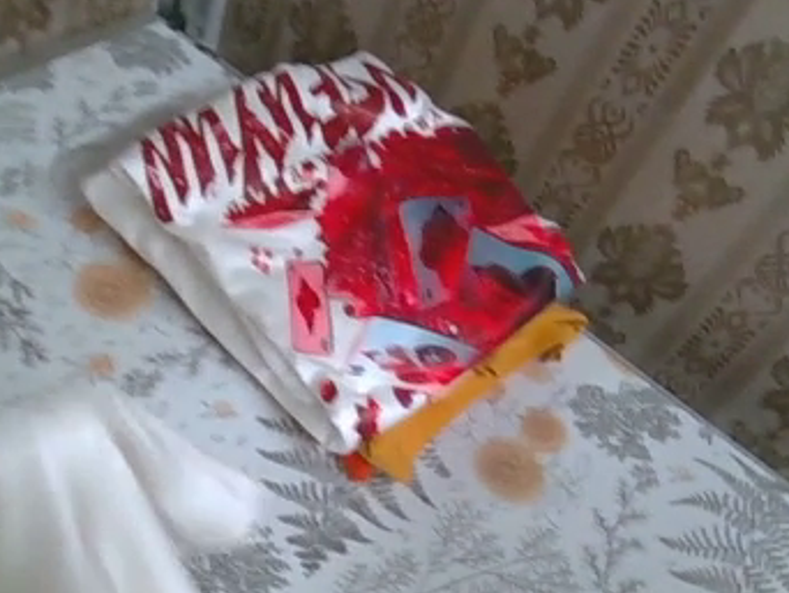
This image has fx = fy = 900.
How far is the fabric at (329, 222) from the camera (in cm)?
47.3
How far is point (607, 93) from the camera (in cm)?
54.6
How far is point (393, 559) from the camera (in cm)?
43.8
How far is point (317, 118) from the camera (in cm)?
48.3
